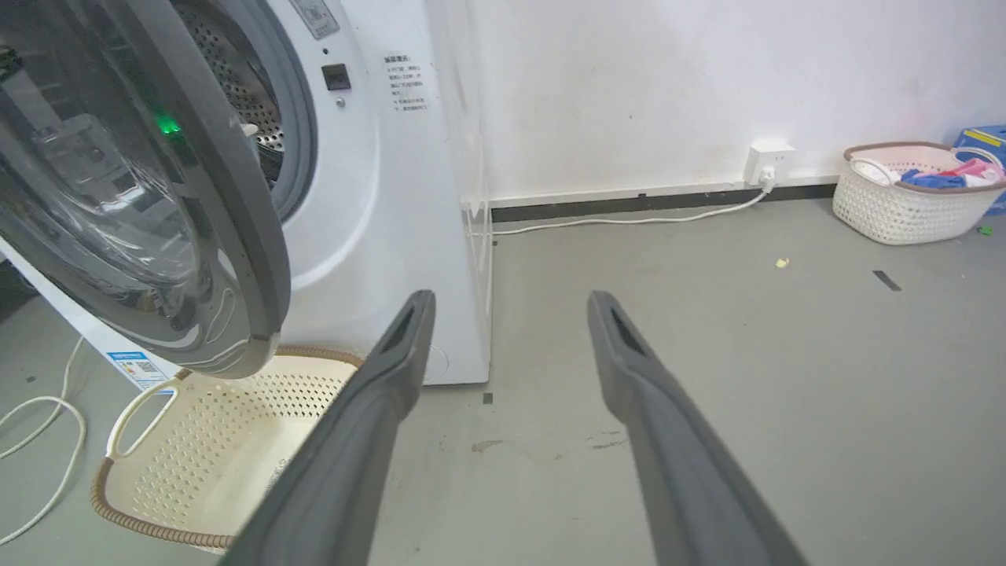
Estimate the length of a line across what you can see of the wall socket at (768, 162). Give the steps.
Physical size ≈ 10.5 cm
Opposite edges: (748, 157), (789, 169)
Size in pixels = √((789 - 748)² + (169 - 157)²) = 43 px
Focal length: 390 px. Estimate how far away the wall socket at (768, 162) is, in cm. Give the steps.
Depth = focal length × physical size / size in pixels = 390 × 10.5 / 43 = 95.2 cm
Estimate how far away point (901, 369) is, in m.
0.596
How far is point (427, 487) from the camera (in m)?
0.530
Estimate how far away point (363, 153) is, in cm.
39.9
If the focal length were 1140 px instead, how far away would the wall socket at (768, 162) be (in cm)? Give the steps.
Depth = focal length × physical size / size in pixels = 1140 × 10.5 / 43 = 278.4 cm
